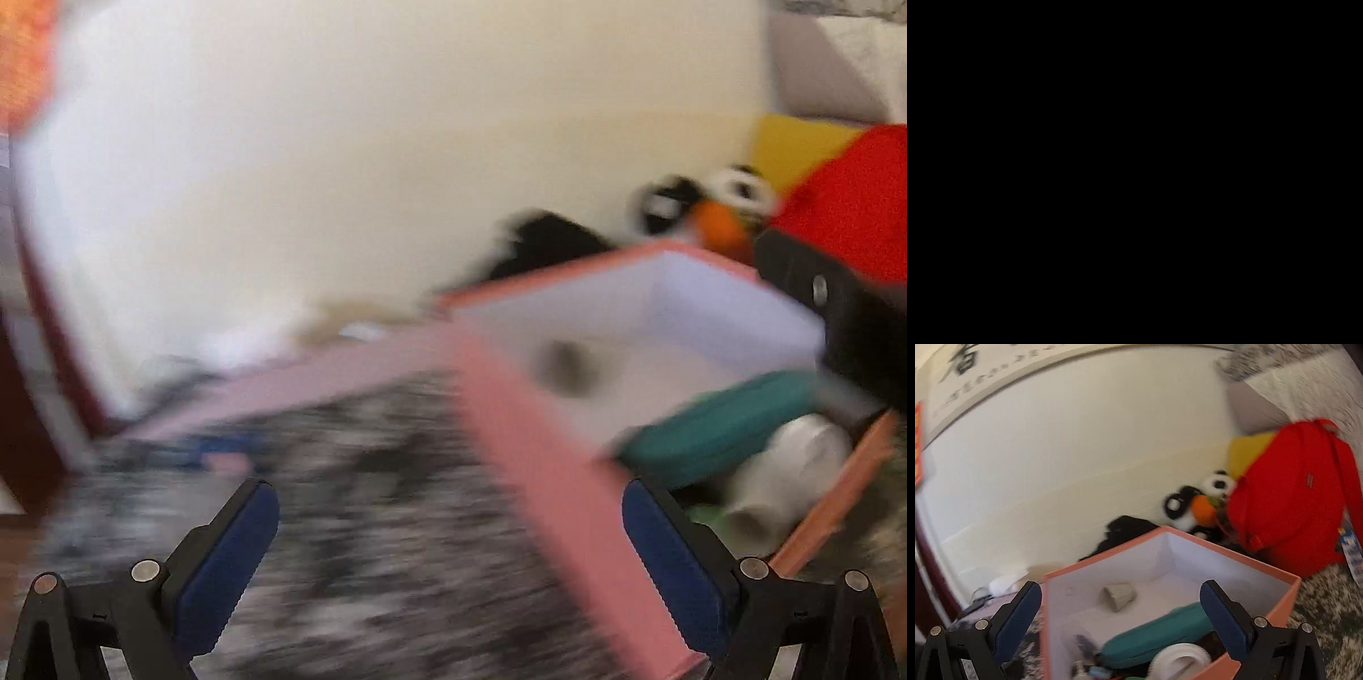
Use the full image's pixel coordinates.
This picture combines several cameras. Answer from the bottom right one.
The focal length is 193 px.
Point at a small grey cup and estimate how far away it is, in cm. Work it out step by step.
Location: (1119, 596)
Edge pixels: (1110, 583), (1128, 606)
Apparent span = √((1128 - 1110)² + (606 - 583)²) = 29 px
Actual span ≈ 6.3 cm
Distance = focal length · actual span / apparent span = 193 · 6.3 / 29 = 41.9 cm
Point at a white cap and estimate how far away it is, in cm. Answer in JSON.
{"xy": [1181, 659], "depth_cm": 15.1}
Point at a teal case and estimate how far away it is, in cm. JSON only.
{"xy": [1156, 634], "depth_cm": 21.1}
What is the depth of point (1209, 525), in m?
0.54
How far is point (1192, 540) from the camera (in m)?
0.37
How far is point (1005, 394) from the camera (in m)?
0.54
